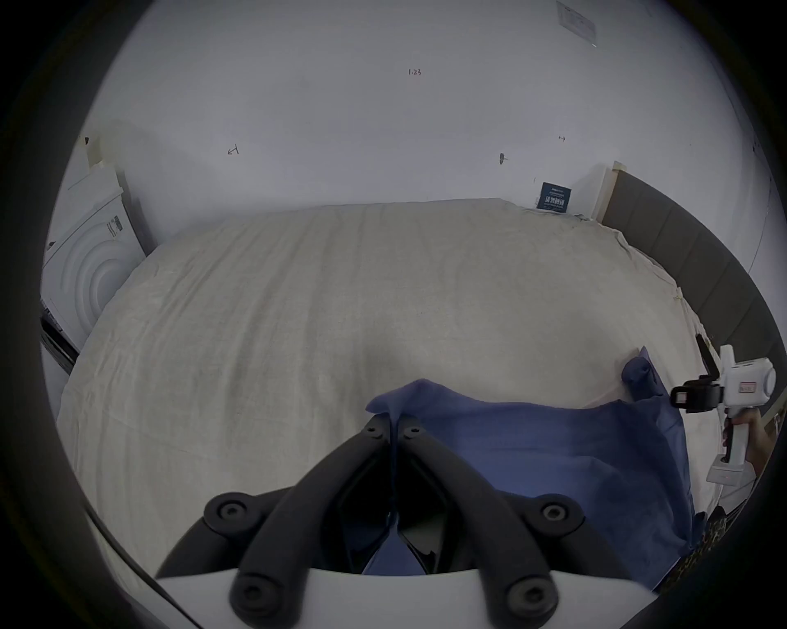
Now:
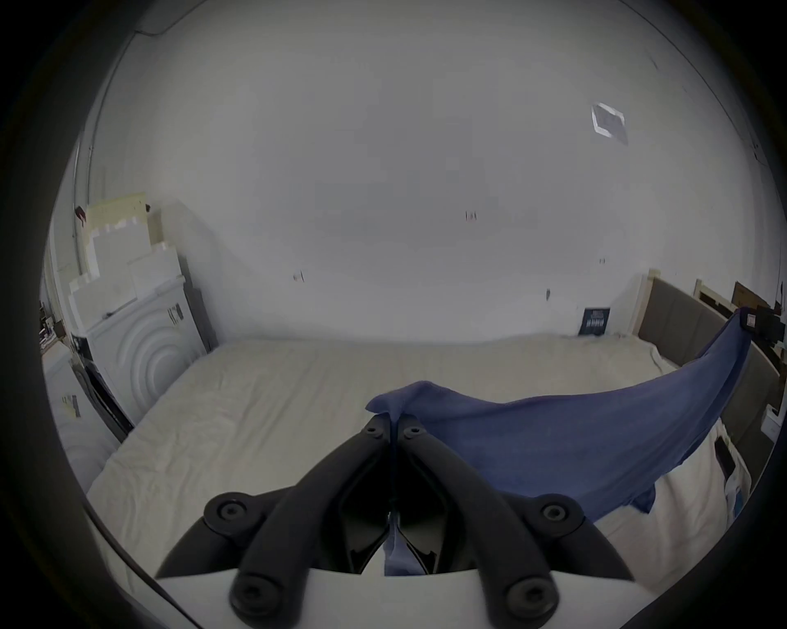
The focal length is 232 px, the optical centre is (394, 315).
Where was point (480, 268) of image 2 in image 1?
[426, 123]
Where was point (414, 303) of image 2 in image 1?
[354, 159]
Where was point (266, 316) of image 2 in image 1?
[202, 201]
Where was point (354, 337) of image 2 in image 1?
[292, 204]
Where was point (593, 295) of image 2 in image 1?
[553, 173]
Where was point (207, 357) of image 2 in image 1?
[145, 262]
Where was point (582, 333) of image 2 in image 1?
[541, 208]
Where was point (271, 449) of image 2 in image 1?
[192, 304]
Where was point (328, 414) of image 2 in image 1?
[255, 260]
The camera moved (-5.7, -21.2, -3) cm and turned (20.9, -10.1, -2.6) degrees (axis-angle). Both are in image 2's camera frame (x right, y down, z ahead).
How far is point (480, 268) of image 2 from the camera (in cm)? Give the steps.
In image 1: (426, 123)
Lens distortion: too large to triangulate
Estimated depth ≈ 77.6 cm
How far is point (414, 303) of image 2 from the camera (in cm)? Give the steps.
In image 1: (354, 159)
Lens distortion: too large to triangulate
Estimated depth ≈ 85.5 cm
